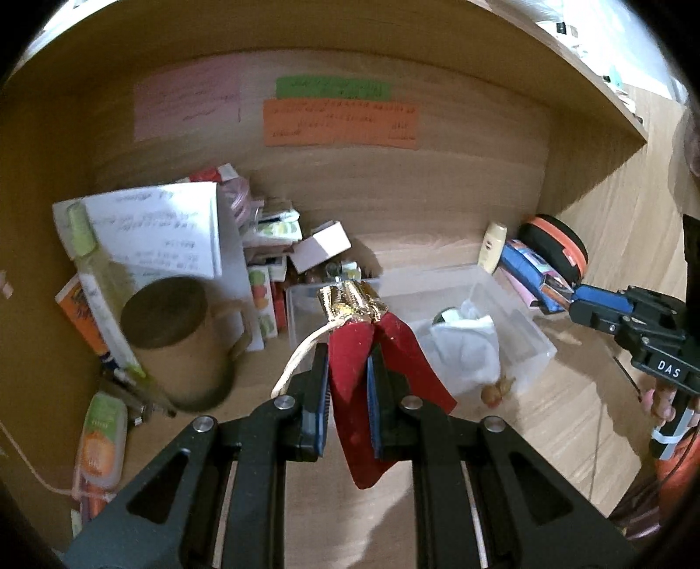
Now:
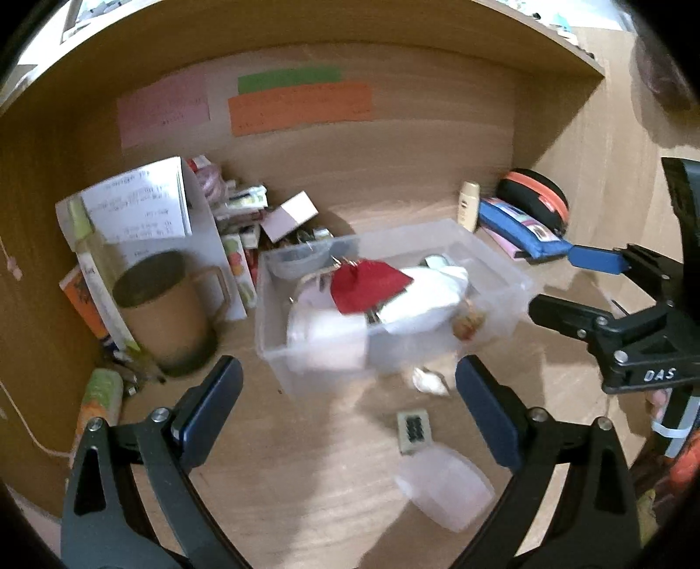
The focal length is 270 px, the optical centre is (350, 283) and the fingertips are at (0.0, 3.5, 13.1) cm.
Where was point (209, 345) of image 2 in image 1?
[226, 381]
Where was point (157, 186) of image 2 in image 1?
[182, 213]
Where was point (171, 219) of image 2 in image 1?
[197, 254]
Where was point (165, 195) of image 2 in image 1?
[191, 226]
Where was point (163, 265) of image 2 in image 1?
[179, 293]
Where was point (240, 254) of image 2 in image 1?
[266, 287]
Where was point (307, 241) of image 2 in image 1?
[336, 276]
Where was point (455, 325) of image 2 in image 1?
[485, 393]
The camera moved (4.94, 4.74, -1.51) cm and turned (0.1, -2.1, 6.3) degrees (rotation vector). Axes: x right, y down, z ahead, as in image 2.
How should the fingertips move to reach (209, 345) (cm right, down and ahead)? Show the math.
Match in image 1: (226, 381)
Lens distortion: too large to triangulate
Depth ≈ 27.0 cm
Right of the camera ≈ -16.0 cm
Down from the camera ≈ 7.0 cm
From the fingertips = (right, down, depth) - fingertips = (-16.0, 7.0, 27.0) - (0.0, 3.5, 13.1) = (-16.0, 3.5, 13.9) cm
Is that point where the fingertips would close? no
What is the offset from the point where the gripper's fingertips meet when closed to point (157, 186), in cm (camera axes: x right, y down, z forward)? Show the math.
Match in image 1: (182, 213)
Lens distortion: too large to triangulate
Depth ≈ 17.7 cm
Right of the camera ≈ -16.5 cm
Down from the camera ≈ -8.3 cm
From the fingertips = (right, down, depth) - fingertips = (-16.5, -8.3, 17.7) - (0.0, 3.5, 13.1) = (-16.5, -11.8, 4.6) cm
Is that point where the fingertips would close? no
